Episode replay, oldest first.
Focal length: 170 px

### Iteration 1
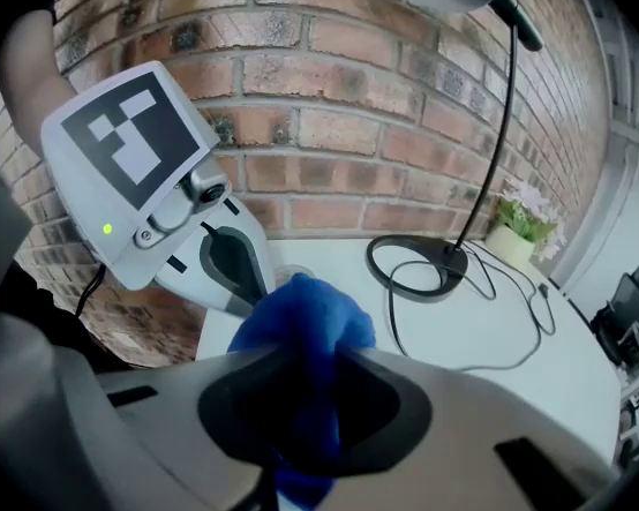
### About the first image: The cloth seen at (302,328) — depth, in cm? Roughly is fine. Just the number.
10


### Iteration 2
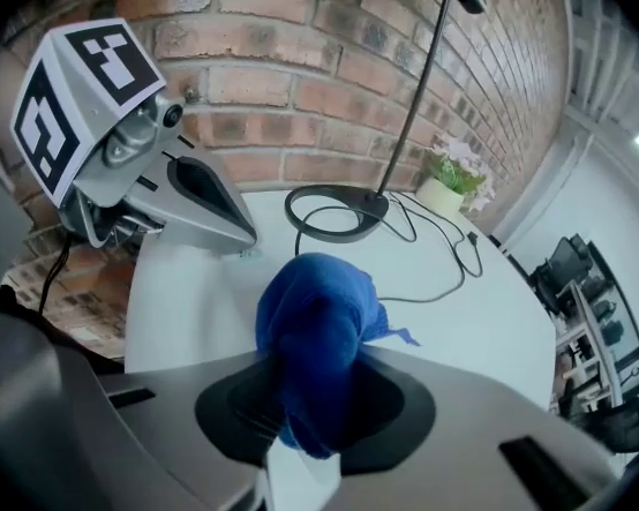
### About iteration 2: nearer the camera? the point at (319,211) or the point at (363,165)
point at (319,211)

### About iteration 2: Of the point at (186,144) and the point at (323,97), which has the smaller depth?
point at (186,144)


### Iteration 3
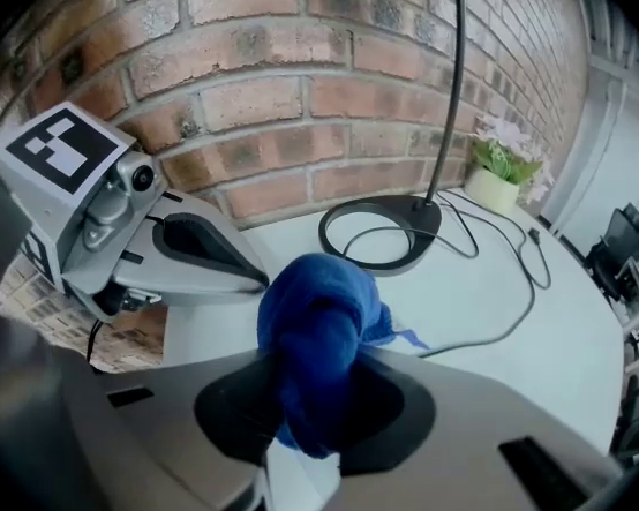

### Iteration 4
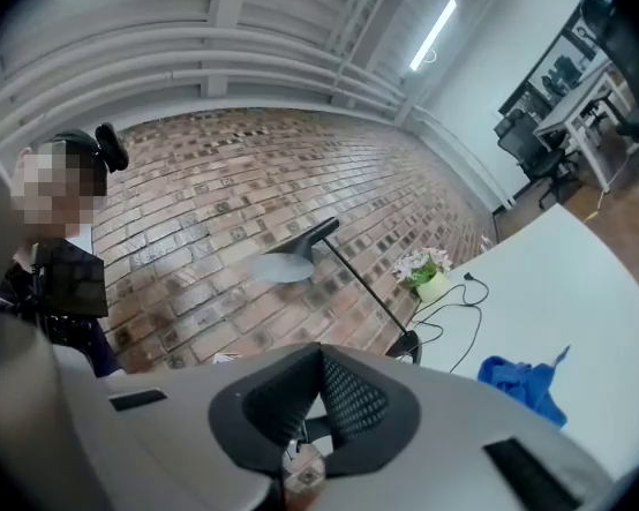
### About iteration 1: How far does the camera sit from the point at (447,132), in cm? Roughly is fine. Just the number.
21

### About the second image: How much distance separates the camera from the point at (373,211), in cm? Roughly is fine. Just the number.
29

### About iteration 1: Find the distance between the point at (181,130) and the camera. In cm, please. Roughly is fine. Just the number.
6

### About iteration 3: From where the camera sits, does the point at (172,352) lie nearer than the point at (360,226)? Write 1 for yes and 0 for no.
1

